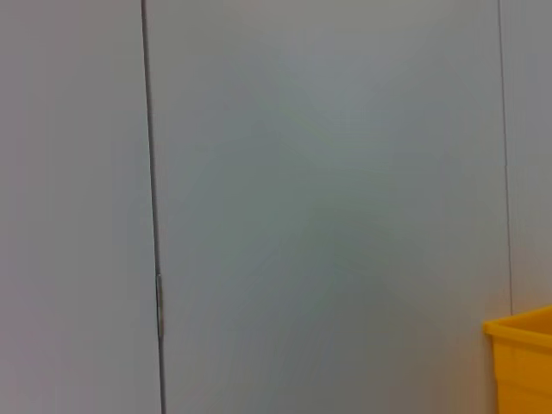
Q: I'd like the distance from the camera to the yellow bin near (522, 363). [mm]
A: about 533 millimetres
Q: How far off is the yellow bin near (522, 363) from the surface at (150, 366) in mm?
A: about 374 millimetres
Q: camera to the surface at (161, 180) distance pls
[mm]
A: about 384 millimetres
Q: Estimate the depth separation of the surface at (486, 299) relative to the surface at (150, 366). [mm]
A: about 187 millimetres
